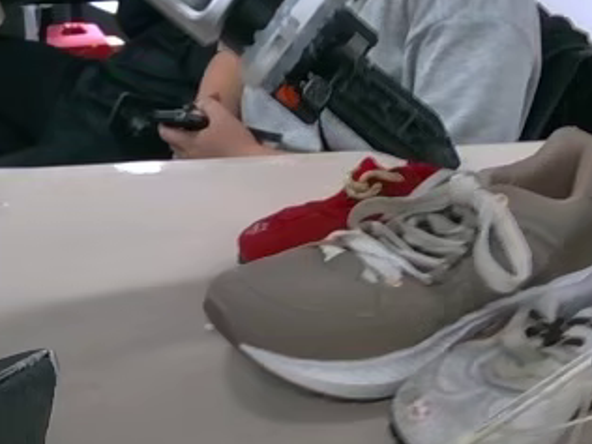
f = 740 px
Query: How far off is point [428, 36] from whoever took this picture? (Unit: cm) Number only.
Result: 86.7
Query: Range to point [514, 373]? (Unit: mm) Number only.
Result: 315
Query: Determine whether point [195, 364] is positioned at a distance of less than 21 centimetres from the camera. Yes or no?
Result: no
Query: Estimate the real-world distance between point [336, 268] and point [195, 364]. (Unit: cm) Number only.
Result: 8.9
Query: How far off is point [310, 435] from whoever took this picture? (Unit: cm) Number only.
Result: 33.3
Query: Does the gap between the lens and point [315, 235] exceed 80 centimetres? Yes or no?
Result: no
